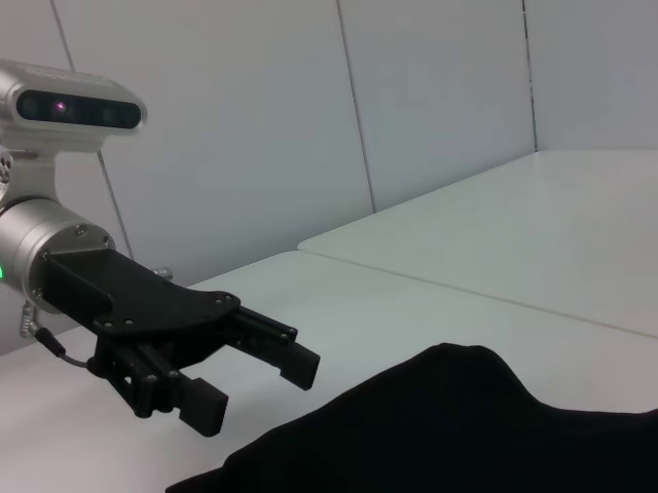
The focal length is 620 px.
Operator: Verify: the surface at x=635, y=45 has smaller depth from the camera than the surface at x=632, y=346.
Robot: no
Operator: Depth reading at the surface at x=489, y=68?
Robot: By my estimate, the surface at x=489, y=68 is 110.0 cm from the camera.
Operator: Camera-to-surface at x=81, y=203 range?
Robot: From the viewpoint of this photo, the surface at x=81, y=203 is 80.0 cm away.
Operator: Checking: how far is the surface at x=61, y=423 from the surface at x=147, y=67?
Robot: The distance from the surface at x=61, y=423 to the surface at x=147, y=67 is 47.1 cm.
Operator: Work out which of the surface at x=373, y=229 and the surface at x=61, y=423 is closer to the camera.
Robot: From the camera's viewpoint, the closer of the surface at x=373, y=229 and the surface at x=61, y=423 is the surface at x=61, y=423.
Operator: In this photo, does the surface at x=147, y=67 lie less than 180 cm from the point the shot was taken from?
Robot: yes
